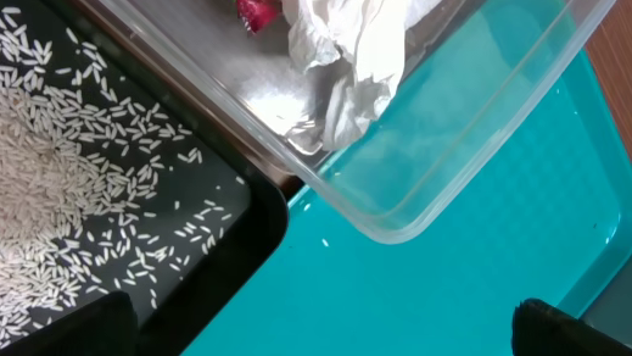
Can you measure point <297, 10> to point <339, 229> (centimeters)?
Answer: approx. 14.4 centimeters
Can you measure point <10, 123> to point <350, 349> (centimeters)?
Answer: approx. 25.1 centimeters
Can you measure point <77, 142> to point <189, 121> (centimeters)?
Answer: approx. 5.5 centimeters
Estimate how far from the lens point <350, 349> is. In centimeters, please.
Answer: approx. 29.3 centimeters
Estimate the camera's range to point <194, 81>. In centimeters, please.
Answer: approx. 20.3 centimeters
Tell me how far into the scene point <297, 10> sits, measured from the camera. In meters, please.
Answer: approx. 0.175 meters
